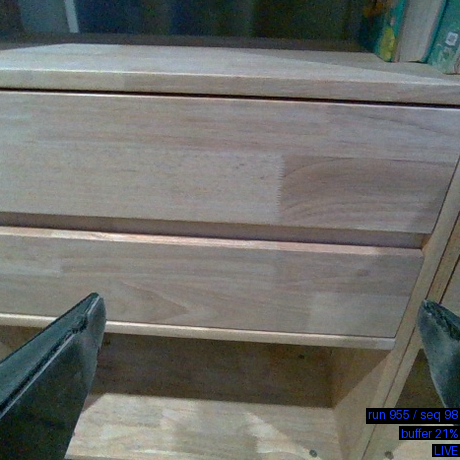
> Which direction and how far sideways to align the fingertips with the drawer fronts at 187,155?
1.8in to the left
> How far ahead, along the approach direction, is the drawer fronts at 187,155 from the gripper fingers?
Approximately 11.5in
